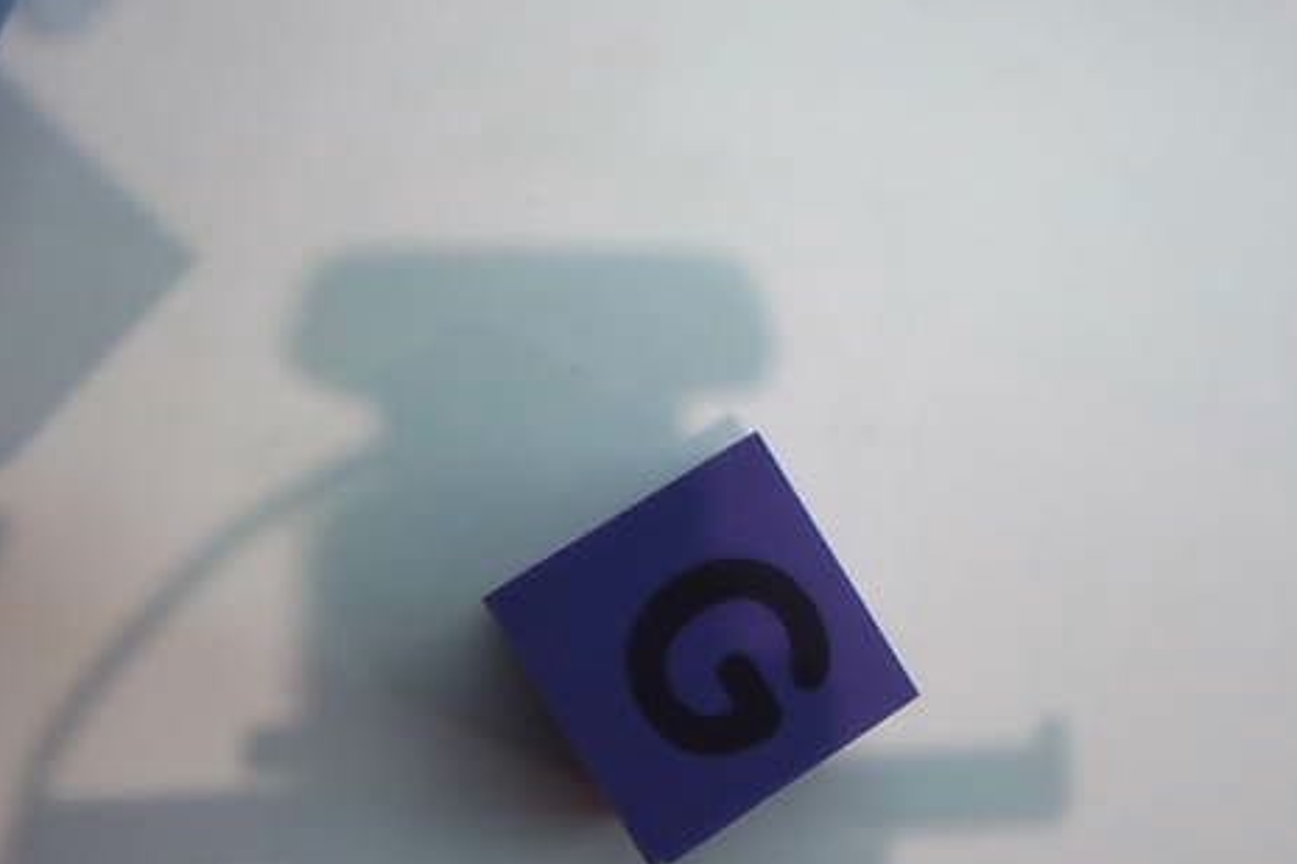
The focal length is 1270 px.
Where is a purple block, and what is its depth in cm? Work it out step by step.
Location: (697, 638)
Edges: (569, 734), (841, 567)
Apparent span = √((841 - 569)² + (734 - 567)²) = 319 px
True span ≈ 5.0 cm
Depth = focal length × true span / apparent span = 1270 × 5.0 / 319 = 19.9 cm
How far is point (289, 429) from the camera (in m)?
0.238
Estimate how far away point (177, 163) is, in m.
0.237
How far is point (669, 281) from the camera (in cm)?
25.2
